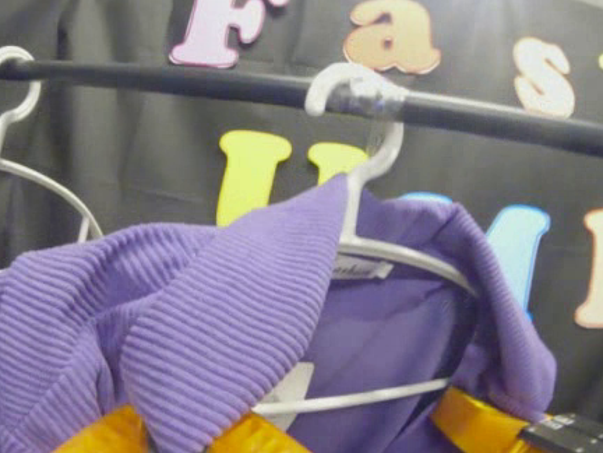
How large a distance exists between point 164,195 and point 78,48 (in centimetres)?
54.7

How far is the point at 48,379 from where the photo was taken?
127 millimetres

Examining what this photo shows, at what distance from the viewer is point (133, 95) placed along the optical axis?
103.1cm

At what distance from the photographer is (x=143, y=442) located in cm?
10.6

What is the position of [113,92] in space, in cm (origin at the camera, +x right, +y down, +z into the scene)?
(-47.7, -39.1, 102.6)

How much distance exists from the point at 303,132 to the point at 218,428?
0.97 m

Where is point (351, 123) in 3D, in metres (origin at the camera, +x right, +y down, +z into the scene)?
(0.126, -0.269, 1.036)

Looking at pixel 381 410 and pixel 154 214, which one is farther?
pixel 154 214

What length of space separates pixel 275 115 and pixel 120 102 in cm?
40.6

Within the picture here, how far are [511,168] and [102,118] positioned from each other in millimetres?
1043

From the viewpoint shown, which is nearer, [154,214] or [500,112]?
[500,112]

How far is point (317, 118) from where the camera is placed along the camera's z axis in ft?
3.41

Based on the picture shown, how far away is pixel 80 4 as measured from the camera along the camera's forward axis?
1.05 metres

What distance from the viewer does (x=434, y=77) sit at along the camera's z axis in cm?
105.1

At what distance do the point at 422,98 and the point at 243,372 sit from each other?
0.18m

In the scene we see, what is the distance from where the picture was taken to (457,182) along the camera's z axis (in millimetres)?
1003

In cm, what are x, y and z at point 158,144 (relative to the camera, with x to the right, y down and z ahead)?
(-34.7, -22.6, 102.9)

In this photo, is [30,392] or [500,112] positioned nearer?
[30,392]

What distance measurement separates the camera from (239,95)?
0.25 meters

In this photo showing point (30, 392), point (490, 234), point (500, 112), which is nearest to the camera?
point (30, 392)

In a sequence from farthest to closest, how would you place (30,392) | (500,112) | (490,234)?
(490,234), (500,112), (30,392)

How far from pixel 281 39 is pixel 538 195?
2.619ft

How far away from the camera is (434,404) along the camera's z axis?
237 millimetres
